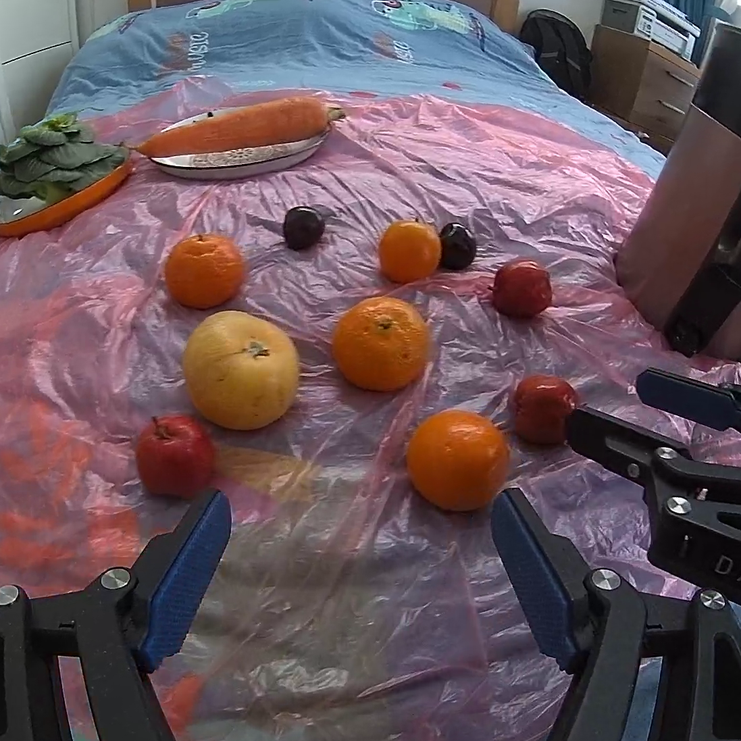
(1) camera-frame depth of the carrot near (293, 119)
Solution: Roughly 341 mm
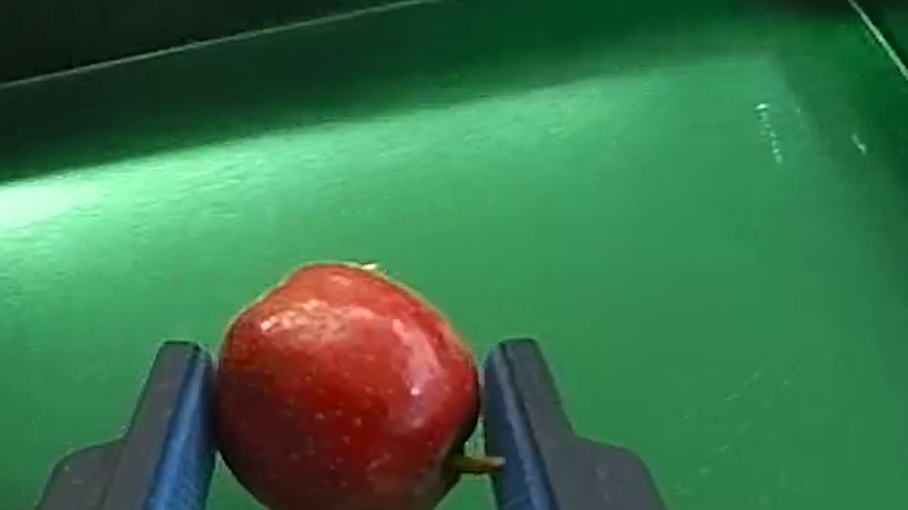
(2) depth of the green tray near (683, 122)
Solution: Roughly 207 mm
